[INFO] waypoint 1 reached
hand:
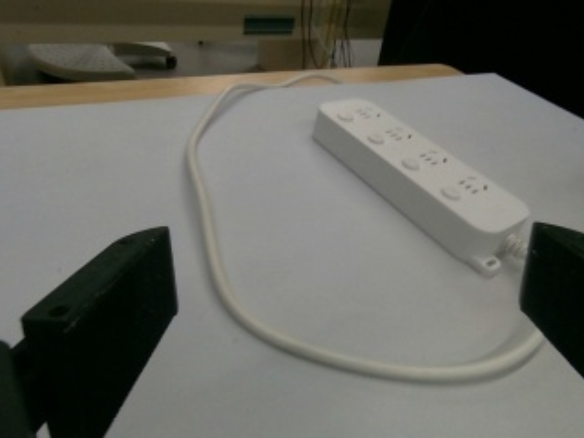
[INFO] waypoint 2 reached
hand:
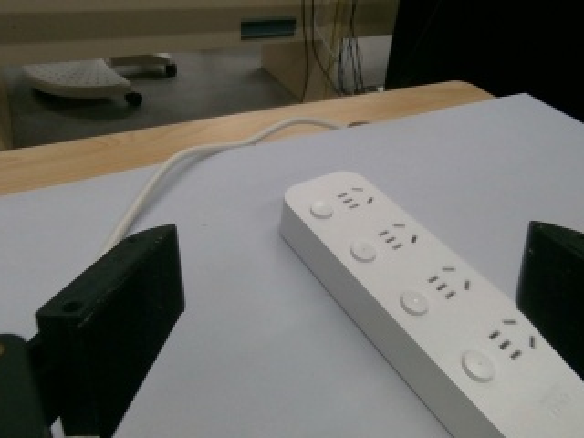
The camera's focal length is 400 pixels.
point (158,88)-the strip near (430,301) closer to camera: the strip near (430,301)
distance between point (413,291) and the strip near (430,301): 1.0 centimeters
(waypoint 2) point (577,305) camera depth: 7.7 centimeters
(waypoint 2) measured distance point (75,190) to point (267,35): 119.5 centimeters
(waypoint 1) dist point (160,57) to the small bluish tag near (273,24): 74.7 centimeters
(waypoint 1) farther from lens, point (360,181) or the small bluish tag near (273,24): the small bluish tag near (273,24)
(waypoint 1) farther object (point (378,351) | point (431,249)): point (431,249)
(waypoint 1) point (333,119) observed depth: 35.5 centimeters
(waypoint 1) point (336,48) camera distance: 160.6 centimeters
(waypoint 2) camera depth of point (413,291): 21.1 centimeters
